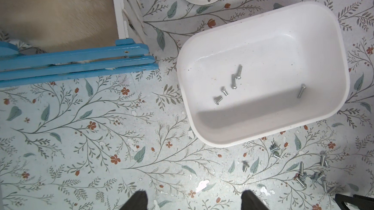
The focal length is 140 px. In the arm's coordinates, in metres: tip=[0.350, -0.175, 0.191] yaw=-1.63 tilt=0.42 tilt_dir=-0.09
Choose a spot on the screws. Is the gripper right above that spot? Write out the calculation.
Screws: at (233, 81)
Where the gripper would land: (196, 139)
Offset right in the picture ~ 0.070 m
Offset up in the picture ~ 0.103 m
Picture right, in the arm's axes = (cos(yaw), sin(yaw)) = (cos(-1.63), sin(-1.63)) = (-0.059, -0.998)
Picture up, in the arm's axes = (-sin(yaw), cos(yaw)) = (0.998, -0.059)
Move = offset right * picture right + offset up * picture up = 0.070 * (-0.059, -0.998) + 0.103 * (0.998, -0.059) = (0.099, -0.076) m
New position = tip + move = (0.350, -0.175) + (0.099, -0.076) = (0.449, -0.251) m
Distance to move = sqrt(0.099**2 + (-0.076)**2) = 0.125 m
Lined up (within 0.02 m)? 0.125 >= 0.02, so no
